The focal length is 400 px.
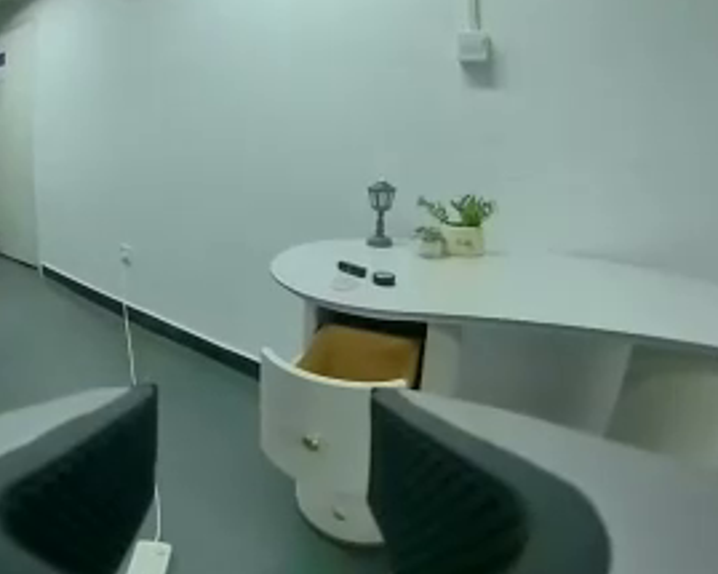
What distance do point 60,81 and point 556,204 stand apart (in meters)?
2.93

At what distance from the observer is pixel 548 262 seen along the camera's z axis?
112.3cm

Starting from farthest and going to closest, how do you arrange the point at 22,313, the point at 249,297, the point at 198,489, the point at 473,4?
the point at 22,313
the point at 249,297
the point at 198,489
the point at 473,4

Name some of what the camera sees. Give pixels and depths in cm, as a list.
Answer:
- makeup (364, 273): 93.4 cm

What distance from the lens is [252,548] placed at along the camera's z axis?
3.498 feet

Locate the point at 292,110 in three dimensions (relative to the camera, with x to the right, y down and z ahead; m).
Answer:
(-0.235, -0.662, 1.412)

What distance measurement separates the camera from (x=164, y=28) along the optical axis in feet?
5.03

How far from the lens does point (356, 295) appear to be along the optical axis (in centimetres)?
82.6

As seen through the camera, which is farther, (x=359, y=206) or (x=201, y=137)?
(x=201, y=137)

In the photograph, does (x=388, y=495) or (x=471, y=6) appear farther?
(x=471, y=6)

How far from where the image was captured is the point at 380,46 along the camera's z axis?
1216 millimetres

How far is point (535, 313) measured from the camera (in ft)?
2.57

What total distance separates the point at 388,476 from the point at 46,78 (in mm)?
3303

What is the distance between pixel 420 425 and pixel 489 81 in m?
1.28

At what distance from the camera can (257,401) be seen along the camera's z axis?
5.659 feet

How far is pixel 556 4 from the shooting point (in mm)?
981

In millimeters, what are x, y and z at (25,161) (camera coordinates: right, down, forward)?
(-2599, -892, 2366)

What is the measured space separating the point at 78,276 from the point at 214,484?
1969mm
